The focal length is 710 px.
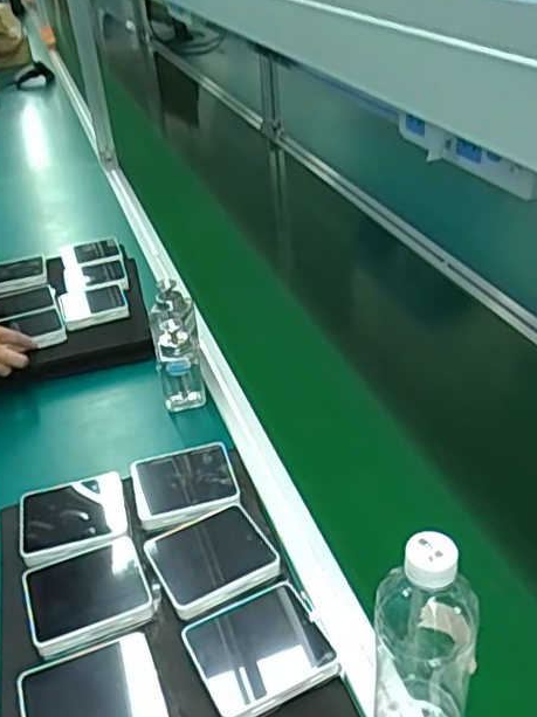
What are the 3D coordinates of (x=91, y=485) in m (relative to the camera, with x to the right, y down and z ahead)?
(-0.178, 0.129, 0.711)

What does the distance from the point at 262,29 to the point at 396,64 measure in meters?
0.134

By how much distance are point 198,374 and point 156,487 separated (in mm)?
275

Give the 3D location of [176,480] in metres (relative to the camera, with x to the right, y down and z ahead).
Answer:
(-0.092, 0.121, 0.703)

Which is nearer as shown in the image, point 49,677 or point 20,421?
point 49,677

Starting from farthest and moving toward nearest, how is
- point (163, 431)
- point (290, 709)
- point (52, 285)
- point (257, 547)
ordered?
point (52, 285) → point (163, 431) → point (257, 547) → point (290, 709)

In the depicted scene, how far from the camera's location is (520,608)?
26.19 inches

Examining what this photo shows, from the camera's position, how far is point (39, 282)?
1.217 metres

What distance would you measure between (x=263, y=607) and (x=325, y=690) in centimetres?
8.2

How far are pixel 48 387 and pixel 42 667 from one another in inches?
20.77

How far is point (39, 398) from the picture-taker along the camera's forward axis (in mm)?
989

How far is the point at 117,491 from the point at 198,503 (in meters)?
0.091

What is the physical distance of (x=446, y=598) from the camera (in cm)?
46.1

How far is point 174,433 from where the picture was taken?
93.1cm

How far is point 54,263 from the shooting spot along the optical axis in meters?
1.239

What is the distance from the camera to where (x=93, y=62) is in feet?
6.050

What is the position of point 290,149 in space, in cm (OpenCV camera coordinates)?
(6.2, -59.4, 205.2)

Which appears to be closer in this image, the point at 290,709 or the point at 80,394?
the point at 290,709

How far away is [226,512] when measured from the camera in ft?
2.182

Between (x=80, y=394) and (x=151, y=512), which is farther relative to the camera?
(x=80, y=394)

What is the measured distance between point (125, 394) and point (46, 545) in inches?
13.97

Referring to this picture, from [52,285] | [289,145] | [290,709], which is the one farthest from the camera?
[289,145]

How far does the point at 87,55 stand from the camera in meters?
1.881
